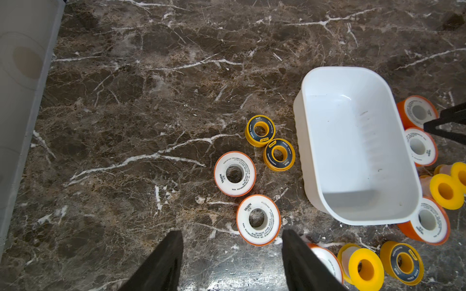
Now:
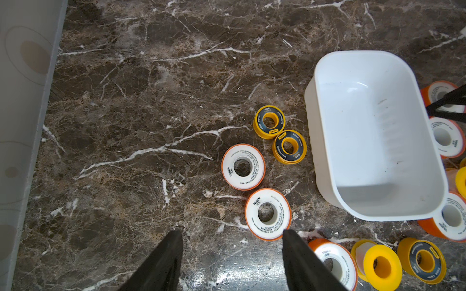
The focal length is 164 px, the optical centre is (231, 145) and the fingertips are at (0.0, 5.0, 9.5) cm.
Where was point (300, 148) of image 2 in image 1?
[289, 156]
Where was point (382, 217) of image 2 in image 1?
[366, 221]
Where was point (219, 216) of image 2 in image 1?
[211, 222]
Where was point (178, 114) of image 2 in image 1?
[171, 121]
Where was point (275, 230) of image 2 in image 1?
[265, 235]
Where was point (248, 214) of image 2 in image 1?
[240, 219]
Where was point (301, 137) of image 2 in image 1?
[290, 145]
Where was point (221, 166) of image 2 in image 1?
[214, 172]
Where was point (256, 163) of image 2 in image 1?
[248, 170]
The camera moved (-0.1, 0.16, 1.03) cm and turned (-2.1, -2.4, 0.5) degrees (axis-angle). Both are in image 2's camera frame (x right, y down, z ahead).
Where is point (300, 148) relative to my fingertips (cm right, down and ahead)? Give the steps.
Match in image 1: (289, 156)
Lens distortion: small
Without the rotation = (289, 156) rotated by (2.1, 2.4, -0.5) degrees = (297, 150)
Disparity in x = 297 − 300 = -3 px, too small to triangulate
Estimated depth ≈ 28.1 cm
Right of the camera = (x − centre x) × depth / focal length = (300 − 231) × 28.1 / 164 = 11.8 cm
Down from the camera = (y − centre y) × depth / focal length = (148 − 145) × 28.1 / 164 = 0.5 cm
Offset = (right, down, depth) − fingertips = (11.8, 0.5, 28.1) − (0.0, 5.0, 9.5) = (11.8, -4.5, 18.6) cm
Between the fingers? no
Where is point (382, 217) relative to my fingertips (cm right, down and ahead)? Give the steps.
Match in image 1: (366, 221)
Lens distortion: small
Without the rotation = (366, 221) rotated by (2.1, 2.4, -0.5) degrees = (376, 215)
Disparity in x = 376 − 382 = -6 px, too small to triangulate
Estimated depth ≈ 21.3 cm
Right of the camera ≈ 19.8 cm
Down from the camera ≈ 8.8 cm
Offset = (right, down, depth) − fingertips = (19.8, 8.8, 21.3) − (0.0, 5.0, 9.5) = (19.8, 3.8, 11.8) cm
Between the fingers? no
